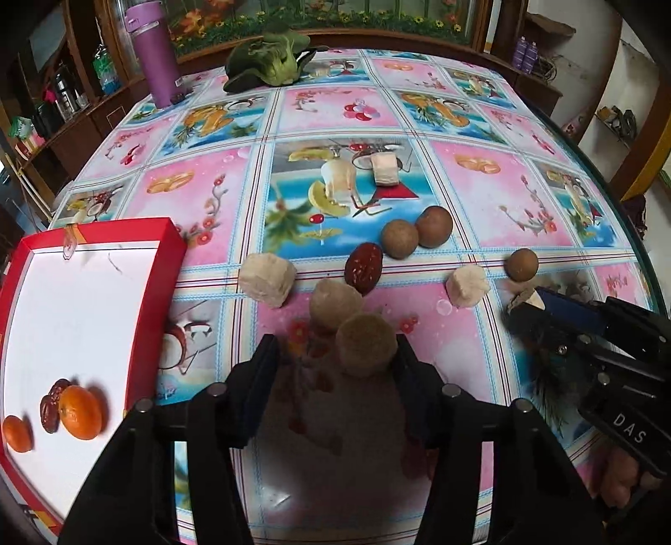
Operator: How far is the point at (478, 271) from where the picture was taken in metres? Leave out the unit.
Robot: 0.127
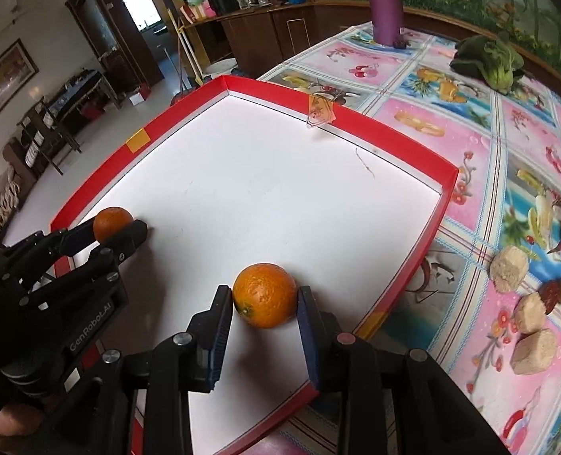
Operator: How far is the point at (455, 154) from where the picture was taken in metres? Leave out the unit.
Robot: 0.166
